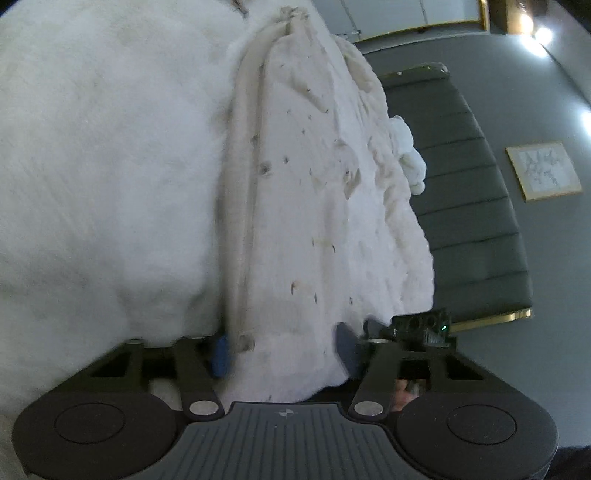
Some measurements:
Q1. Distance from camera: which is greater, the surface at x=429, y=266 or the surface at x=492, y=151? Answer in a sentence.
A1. I think the surface at x=492, y=151.

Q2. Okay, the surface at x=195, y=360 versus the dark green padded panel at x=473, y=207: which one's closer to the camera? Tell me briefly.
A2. The surface at x=195, y=360, I think.

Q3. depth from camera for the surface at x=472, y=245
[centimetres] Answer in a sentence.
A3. That's 111.5 centimeters.

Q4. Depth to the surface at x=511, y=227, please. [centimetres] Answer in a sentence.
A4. The camera is 102.3 centimeters from the surface at x=511, y=227.

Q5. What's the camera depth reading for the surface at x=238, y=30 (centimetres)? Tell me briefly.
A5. 18.0 centimeters or so.

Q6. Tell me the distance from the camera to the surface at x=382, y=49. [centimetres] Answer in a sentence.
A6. I'd say 166.5 centimeters.

